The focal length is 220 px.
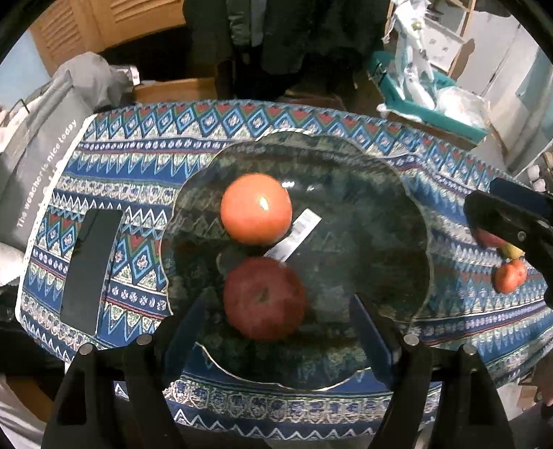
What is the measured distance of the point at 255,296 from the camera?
152mm

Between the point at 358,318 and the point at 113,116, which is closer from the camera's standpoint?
the point at 358,318

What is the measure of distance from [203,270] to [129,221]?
0.405 feet

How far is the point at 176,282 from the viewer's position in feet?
0.67

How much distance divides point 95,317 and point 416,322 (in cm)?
33.9

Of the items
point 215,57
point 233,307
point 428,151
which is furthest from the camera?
point 215,57

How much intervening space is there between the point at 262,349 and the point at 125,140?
346mm

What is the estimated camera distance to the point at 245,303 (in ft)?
0.50

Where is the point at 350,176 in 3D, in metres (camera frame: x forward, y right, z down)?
(0.231, 0.080, -0.053)

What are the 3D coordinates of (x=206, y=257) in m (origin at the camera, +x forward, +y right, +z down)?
(0.220, -0.071, 0.034)

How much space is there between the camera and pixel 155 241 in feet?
0.74

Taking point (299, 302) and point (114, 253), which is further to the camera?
point (114, 253)

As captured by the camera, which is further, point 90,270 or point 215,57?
point 215,57

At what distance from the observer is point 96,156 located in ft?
0.86

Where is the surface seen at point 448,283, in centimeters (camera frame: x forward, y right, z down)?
(19.2, 19.5, 6.4)

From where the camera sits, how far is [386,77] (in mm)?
398

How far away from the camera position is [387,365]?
0.06 metres

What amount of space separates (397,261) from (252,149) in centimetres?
21.0

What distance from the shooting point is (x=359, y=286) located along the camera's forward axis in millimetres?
206

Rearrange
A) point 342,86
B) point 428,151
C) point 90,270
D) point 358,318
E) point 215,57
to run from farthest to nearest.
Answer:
1. point 342,86
2. point 215,57
3. point 428,151
4. point 90,270
5. point 358,318

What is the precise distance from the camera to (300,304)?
157mm

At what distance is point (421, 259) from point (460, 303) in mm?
97

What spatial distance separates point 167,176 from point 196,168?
39 mm
